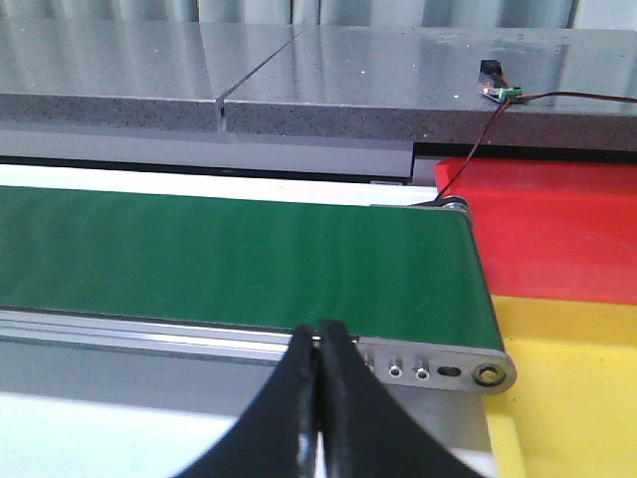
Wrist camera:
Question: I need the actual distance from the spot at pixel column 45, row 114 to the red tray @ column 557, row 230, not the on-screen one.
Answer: approx. 58.9 centimetres

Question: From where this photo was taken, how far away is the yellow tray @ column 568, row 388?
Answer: approx. 31.4 centimetres

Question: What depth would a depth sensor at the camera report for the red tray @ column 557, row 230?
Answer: approx. 48.1 centimetres

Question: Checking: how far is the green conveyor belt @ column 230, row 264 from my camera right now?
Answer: approx. 31.9 centimetres

